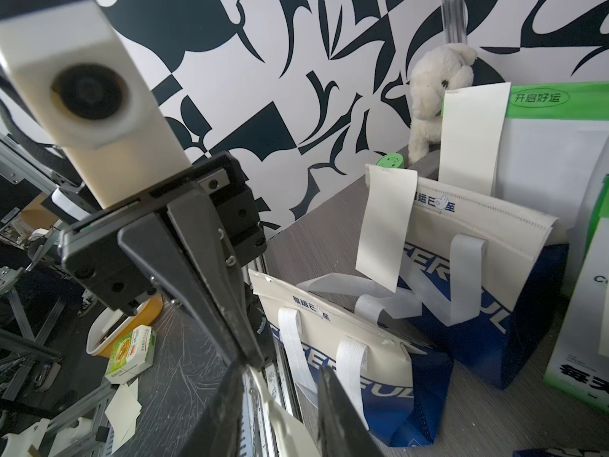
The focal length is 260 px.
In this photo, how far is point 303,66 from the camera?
63.0 cm

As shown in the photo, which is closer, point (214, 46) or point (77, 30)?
point (77, 30)

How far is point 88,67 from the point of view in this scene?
7.9 centimetres

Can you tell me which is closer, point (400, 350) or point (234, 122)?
point (400, 350)

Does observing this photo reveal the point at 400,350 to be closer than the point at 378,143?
Yes

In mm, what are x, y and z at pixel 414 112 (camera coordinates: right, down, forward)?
(232, -230, 564)

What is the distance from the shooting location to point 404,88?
2.391 feet

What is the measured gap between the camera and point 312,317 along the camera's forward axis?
28.1cm

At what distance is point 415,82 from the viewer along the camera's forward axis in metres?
0.536

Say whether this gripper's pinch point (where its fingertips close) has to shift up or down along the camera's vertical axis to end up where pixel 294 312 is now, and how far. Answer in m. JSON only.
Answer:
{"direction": "down", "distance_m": 0.038}

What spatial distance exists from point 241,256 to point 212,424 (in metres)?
0.114

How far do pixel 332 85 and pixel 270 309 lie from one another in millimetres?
572

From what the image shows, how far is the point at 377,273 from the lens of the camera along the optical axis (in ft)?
1.120

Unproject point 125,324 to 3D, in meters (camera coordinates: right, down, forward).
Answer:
(-0.541, 0.270, 0.732)

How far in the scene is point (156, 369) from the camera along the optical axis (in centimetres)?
65.7

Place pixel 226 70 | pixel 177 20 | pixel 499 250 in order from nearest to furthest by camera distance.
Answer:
pixel 499 250 → pixel 177 20 → pixel 226 70

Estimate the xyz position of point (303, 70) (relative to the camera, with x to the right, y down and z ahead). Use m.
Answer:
(-0.004, -0.363, 0.634)

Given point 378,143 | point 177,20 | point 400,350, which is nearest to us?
point 400,350

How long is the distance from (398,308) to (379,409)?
0.105 m

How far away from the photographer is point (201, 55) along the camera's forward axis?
0.556 meters

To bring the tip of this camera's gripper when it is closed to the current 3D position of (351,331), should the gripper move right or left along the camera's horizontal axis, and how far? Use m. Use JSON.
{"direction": "right", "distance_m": 0.049}

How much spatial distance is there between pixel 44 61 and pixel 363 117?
2.483 feet

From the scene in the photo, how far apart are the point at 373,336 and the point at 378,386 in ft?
0.229

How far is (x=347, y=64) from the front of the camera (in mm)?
657

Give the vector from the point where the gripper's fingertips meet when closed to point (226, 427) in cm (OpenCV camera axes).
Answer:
(-1.5, -0.2, -2.8)

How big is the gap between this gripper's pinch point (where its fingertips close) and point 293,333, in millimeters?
211

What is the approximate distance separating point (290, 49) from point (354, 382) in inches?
25.25
